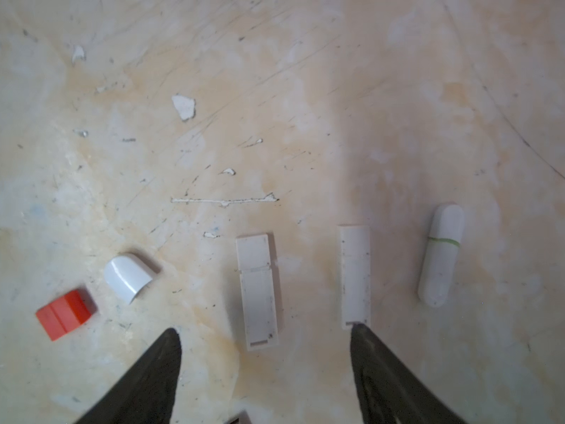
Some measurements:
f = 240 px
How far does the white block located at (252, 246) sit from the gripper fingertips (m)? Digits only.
0.046
